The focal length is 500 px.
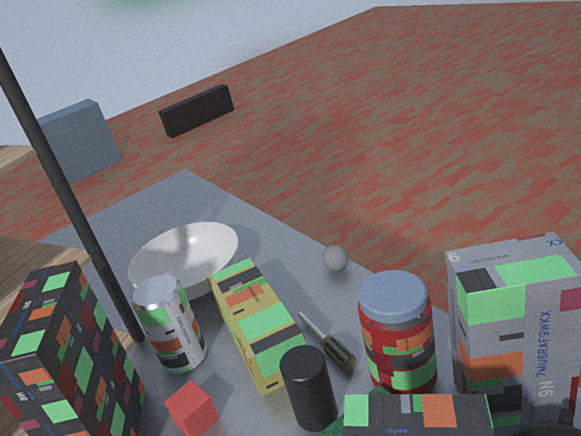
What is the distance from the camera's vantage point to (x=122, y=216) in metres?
1.087

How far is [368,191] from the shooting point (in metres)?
2.514

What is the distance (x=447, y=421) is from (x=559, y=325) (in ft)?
0.563

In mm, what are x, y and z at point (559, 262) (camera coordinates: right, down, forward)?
(222, 37, 427)

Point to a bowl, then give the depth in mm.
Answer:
(187, 256), 872 mm

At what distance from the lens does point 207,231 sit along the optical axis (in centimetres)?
87.3

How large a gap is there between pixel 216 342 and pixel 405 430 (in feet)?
1.325

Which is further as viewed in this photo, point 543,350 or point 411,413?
point 543,350

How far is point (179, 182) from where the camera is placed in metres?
1.173

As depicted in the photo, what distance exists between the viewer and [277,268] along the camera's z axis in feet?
2.645

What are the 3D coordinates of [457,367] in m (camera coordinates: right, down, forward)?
(0.170, 0.153, 0.522)

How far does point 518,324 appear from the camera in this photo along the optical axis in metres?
0.437

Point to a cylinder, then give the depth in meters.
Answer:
[309,387], 0.505 meters

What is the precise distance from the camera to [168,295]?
601 mm

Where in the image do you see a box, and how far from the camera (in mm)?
[518,325], 438 mm

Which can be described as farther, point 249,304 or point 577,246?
point 577,246

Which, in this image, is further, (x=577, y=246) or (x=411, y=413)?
(x=577, y=246)

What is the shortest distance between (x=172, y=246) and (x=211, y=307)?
17.0cm

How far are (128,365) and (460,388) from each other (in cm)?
38.6

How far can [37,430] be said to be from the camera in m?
0.458
